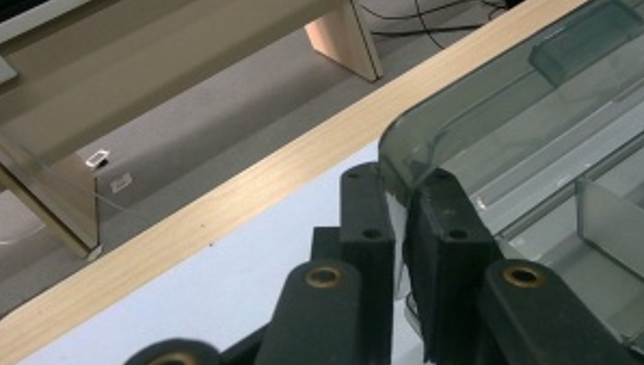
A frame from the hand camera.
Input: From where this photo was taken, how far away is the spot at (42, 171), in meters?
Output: Depth: 1.519 meters.
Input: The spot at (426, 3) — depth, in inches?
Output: Around 84.7 inches.
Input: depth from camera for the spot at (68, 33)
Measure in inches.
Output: Close to 51.9 inches.
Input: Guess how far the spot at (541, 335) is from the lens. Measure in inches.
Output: Roughly 2.2 inches from the viewpoint.
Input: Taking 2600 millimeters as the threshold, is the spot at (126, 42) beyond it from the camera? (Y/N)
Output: N
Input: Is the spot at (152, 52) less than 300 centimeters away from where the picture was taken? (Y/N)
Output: Y
